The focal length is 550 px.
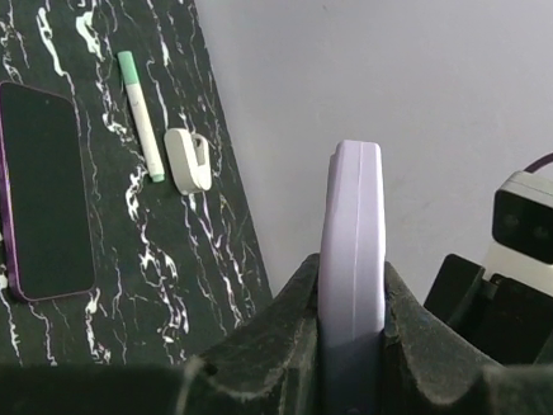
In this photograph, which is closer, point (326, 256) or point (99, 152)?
point (326, 256)

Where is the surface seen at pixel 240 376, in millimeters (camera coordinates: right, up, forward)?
(-5, -22, 74)

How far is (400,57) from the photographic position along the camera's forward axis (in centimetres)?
68.4

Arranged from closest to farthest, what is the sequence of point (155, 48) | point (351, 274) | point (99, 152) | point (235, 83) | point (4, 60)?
point (351, 274)
point (4, 60)
point (99, 152)
point (155, 48)
point (235, 83)

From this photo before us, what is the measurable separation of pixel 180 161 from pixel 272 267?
0.858ft

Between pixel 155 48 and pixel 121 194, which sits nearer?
pixel 121 194

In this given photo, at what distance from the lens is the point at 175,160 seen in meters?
0.572

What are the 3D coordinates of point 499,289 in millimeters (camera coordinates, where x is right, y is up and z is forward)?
(123, -46, 288)

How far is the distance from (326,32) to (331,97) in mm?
82

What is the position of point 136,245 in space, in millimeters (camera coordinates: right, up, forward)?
(-119, -33, 501)

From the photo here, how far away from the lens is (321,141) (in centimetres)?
73.4

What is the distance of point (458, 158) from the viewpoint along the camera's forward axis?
0.686 m

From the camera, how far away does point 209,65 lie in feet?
2.344

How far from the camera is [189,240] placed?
58.6 cm

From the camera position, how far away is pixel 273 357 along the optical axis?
0.083 meters

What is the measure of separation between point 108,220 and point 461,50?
0.460m

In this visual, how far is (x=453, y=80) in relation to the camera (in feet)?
2.194

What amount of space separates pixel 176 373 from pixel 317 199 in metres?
0.720

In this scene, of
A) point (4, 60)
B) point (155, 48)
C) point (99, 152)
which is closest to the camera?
point (4, 60)

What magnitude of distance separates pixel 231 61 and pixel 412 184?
290mm

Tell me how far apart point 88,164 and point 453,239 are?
464mm

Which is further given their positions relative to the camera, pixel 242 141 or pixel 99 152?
pixel 242 141

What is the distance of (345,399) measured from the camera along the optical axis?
95mm
